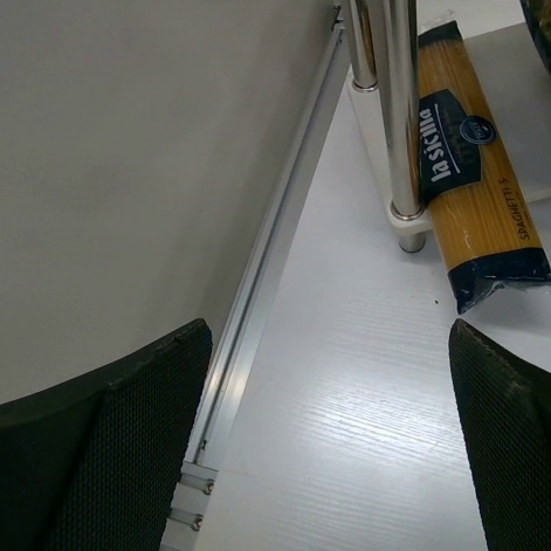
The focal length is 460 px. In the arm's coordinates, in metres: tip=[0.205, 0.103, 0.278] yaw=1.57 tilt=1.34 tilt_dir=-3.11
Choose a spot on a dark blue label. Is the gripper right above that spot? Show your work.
Dark blue label: pixel (476, 129)
Spot straight below the gripper: (390, 434)
Error right in the picture ≈ 0.090 m
Error up in the picture ≈ 0.230 m
Picture right, in the arm's axes = (cos(yaw), sin(yaw)) = (cos(1.57), sin(1.57)) = (0.001, 1.000)
Picture up, in the arm's axes = (-sin(yaw), cos(yaw)) = (-1.000, 0.001)
Move = error right · picture right + error up · picture up = 0.090 · (0.001, 1.000) + 0.230 · (-1.000, 0.001) = (-0.230, 0.090) m
Target = tip + move = (0.205, 0.103) + (-0.230, 0.090) = (-0.025, 0.193) m
Length of the move = √((-0.230)² + 0.090²) = 0.247 m
Lined up (within 0.02 m)? 0.247 ≥ 0.02, so no
